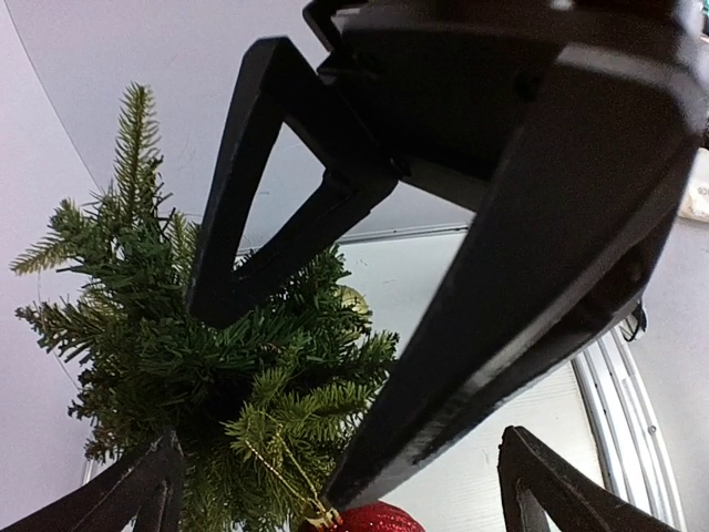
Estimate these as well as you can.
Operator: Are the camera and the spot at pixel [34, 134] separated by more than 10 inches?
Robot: Yes
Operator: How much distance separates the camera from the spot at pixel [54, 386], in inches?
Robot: 17.2
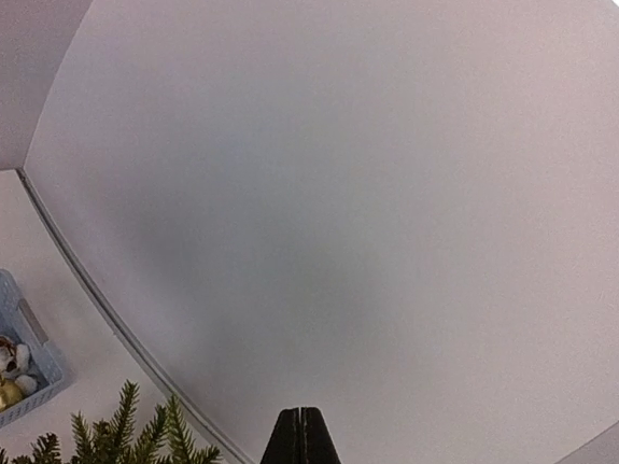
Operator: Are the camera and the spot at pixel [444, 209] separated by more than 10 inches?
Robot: Yes
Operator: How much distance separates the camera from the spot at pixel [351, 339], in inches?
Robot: 19.4
